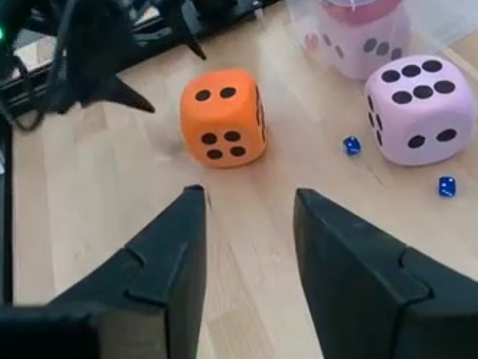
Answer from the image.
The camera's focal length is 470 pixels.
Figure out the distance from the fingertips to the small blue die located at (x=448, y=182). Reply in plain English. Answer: 38.5 centimetres from the fingertips.
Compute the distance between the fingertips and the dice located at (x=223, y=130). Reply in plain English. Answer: roughly 36.4 centimetres
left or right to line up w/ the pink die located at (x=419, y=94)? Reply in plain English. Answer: Right!
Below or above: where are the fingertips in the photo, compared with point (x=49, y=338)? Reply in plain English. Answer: In the photo, the fingertips are above point (x=49, y=338).
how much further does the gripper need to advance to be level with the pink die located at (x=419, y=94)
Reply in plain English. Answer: It's 30.9 centimetres.
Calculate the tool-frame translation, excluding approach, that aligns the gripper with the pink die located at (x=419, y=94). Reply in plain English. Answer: To center the pink die located at (x=419, y=94) on the tool axis, the gripper moves 17.8 centimetres to the right and 6.4 centimetres down.
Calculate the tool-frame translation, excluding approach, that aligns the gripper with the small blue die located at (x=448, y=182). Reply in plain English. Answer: You'd move 20.9 centimetres to the right and 14.2 centimetres down.
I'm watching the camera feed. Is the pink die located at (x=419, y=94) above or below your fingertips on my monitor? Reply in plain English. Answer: In the frame, the pink die located at (x=419, y=94) is above the fingertips.
